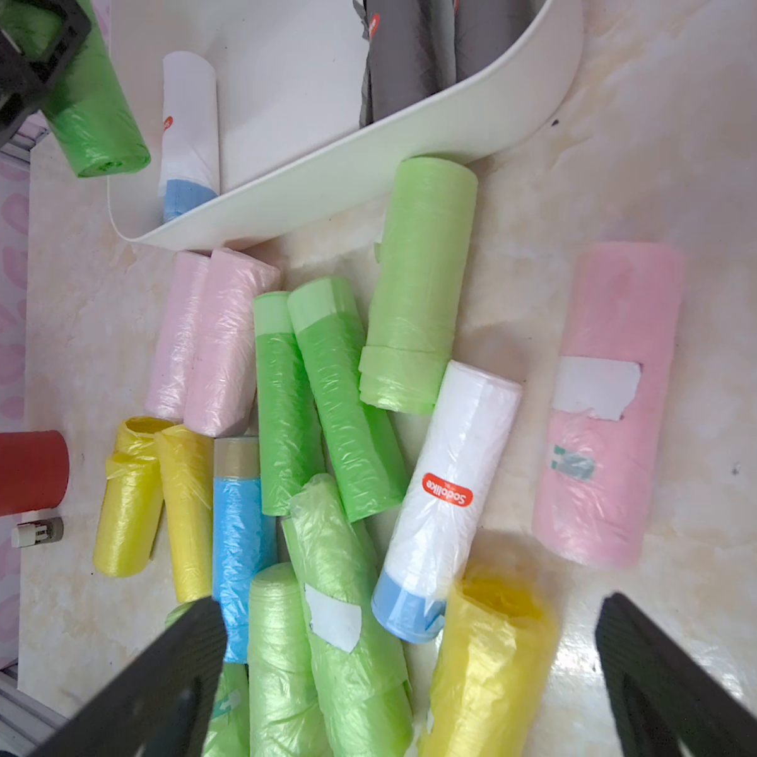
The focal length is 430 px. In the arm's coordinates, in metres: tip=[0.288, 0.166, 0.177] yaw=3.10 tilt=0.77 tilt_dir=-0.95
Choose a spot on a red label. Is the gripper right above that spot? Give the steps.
Red label: pixel (439, 487)
Going straight down, the gripper lands at: (537, 527)
Offset right in the image ≈ -0.052 m
Offset up in the image ≈ 0.013 m
Image right, in the arm's axes = (cos(yaw), sin(yaw)) = (cos(3.10), sin(3.10)) = (-0.999, 0.042)
Image up, in the arm's axes = (-sin(yaw), cos(yaw)) = (-0.042, -0.999)
Move = offset right × image right + offset up × image up = -0.052 × (-0.999, 0.042) + 0.013 × (-0.042, -0.999) = (0.051, -0.015) m
New position = tip + move = (0.288, 0.166) + (0.051, -0.015) = (0.339, 0.151) m
Distance to move = √(0.051² + (-0.015)²) = 0.053 m
Lined up (within 0.02 m)? 0.053 ≥ 0.02, so no
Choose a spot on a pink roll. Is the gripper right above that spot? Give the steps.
Pink roll: pixel (616, 353)
Going straight down, the gripper lands at: (537, 527)
Offset right in the image ≈ 0.037 m
Offset up in the image ≈ 0.072 m
Image right, in the arm's axes = (cos(yaw), sin(yaw)) = (cos(3.10), sin(3.10)) = (-0.999, 0.042)
Image up, in the arm's axes = (-sin(yaw), cos(yaw)) = (-0.042, -0.999)
Move = offset right × image right + offset up × image up = 0.037 × (-0.999, 0.042) + 0.072 × (-0.042, -0.999) = (-0.040, -0.070) m
New position = tip + move = (0.288, 0.166) + (-0.040, -0.070) = (0.248, 0.096) m
Distance to move = √((-0.040)² + (-0.070)²) = 0.081 m
Lined up (within 0.02 m)? 0.081 ≥ 0.02, so no
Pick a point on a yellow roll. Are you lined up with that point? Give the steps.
Yellow roll: pixel (128, 524)
Going straight down, the gripper lands at: (537, 527)
Offset right in the image ≈ -0.357 m
Offset up in the image ≈ -0.037 m
Image right, in the arm's axes = (cos(yaw), sin(yaw)) = (cos(3.10), sin(3.10)) = (-0.999, 0.042)
Image up, in the arm's axes = (-sin(yaw), cos(yaw)) = (-0.042, -0.999)
Move = offset right × image right + offset up × image up = -0.357 × (-0.999, 0.042) + (-0.037) × (-0.042, -0.999) = (0.358, 0.022) m
New position = tip + move = (0.288, 0.166) + (0.358, 0.022) = (0.646, 0.188) m
Distance to move = √(0.358² + 0.022²) = 0.359 m
Lined up (within 0.02 m)? 0.359 ≥ 0.02, so no
